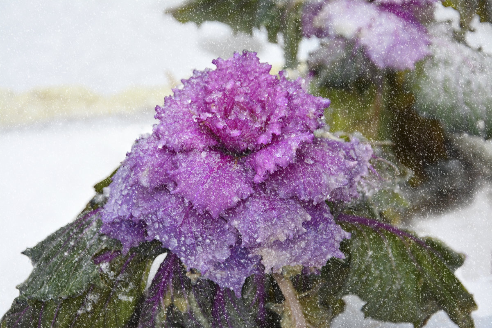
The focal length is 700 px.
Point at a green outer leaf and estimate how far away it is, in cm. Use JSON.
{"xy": [66, 261], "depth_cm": 50.3}
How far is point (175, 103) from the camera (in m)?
0.446
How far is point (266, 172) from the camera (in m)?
0.422
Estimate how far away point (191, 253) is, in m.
0.439
